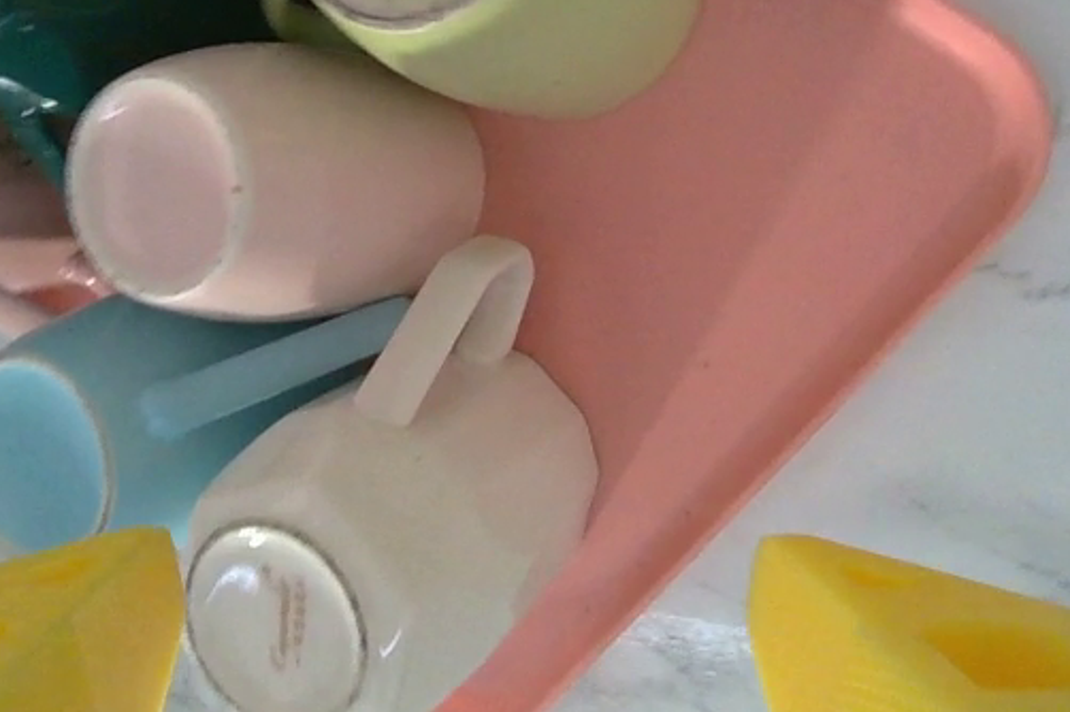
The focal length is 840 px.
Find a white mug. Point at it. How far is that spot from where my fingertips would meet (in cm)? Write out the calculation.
Where the fingertips would meet: pixel (465, 573), depth ~ 9.3 cm
White mug: pixel (382, 536), depth ~ 17.2 cm
Ahead = object depth - fingertip depth = 17.2 - 9.3 = 7.9 cm
Right of the fingertips ~ -1.7 cm
Down from the fingertips ~ 2.3 cm
Total distance = sqrt(ahead**2 + right**2 + down**2) = sqrt(7.9**2 + (-1.7)**2 + 2.3**2) = 8.4 cm
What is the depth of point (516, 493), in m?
0.211
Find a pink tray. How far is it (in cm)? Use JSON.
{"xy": [742, 233], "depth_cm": 23.7}
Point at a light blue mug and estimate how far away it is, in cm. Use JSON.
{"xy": [99, 425], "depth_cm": 20.0}
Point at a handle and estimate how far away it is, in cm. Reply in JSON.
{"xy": [476, 276], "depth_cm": 21.6}
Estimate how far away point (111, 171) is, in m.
0.194
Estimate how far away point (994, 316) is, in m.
0.216
